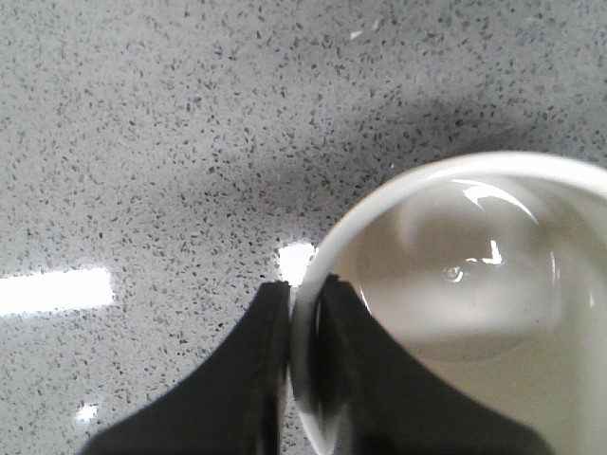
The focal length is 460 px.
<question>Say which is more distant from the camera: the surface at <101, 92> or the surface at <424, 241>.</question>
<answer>surface at <101, 92></answer>
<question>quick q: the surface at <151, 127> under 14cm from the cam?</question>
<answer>No.</answer>
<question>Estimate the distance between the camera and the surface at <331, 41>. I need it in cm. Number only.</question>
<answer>18.7</answer>
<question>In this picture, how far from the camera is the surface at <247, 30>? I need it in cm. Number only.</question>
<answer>19.3</answer>
